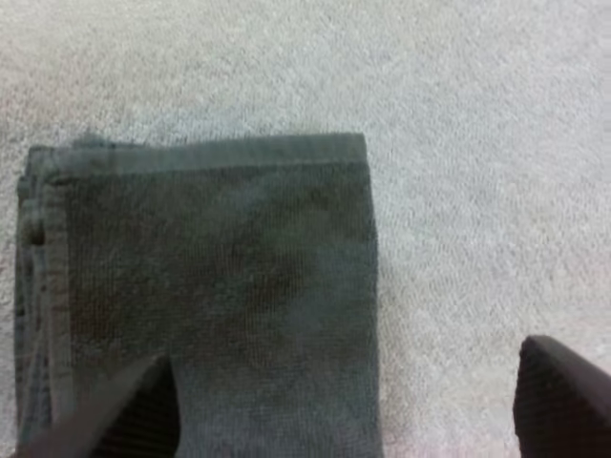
Input: Depth to the towel at 221,285, please.
Output: About 0.260 m
Input: Could you estimate how far the surface at 372,339 is from the camera?
Output: About 0.263 m
Input: What's the range from the camera to the surface at 30,27?
Output: About 0.311 m
Input: What's the range from the camera to the surface at 307,429?
Output: About 0.248 m
Input: In this picture, how far from the camera is the surface at 516,329?
Output: About 0.316 m
Input: depth of the surface at 142,398
Output: About 0.085 m
